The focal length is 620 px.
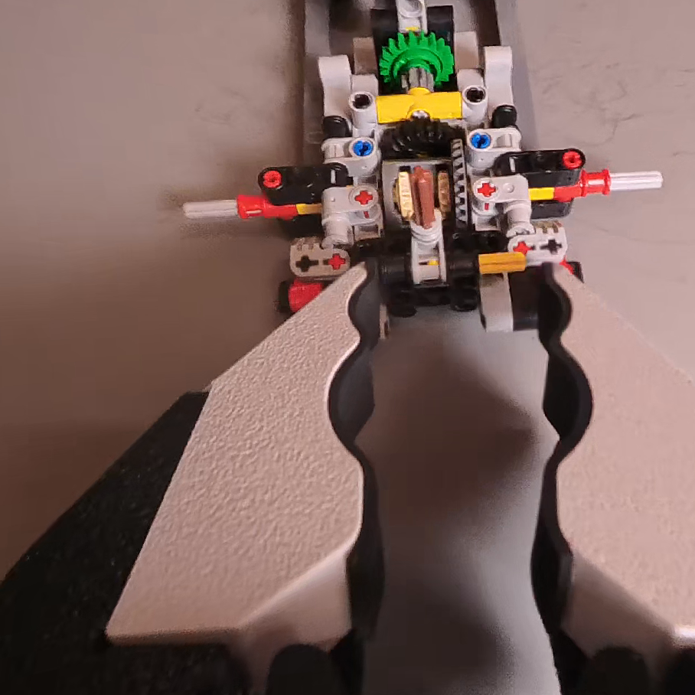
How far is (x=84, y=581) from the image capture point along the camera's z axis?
75mm

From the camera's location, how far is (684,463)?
0.075 meters

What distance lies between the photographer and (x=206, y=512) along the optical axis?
0.264 feet

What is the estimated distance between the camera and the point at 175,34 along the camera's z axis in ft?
0.759

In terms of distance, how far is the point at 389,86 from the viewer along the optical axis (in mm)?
176

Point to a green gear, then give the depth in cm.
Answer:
(416, 60), 16.9 cm

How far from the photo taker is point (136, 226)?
0.675 feet

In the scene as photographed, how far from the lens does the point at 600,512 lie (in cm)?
7.1
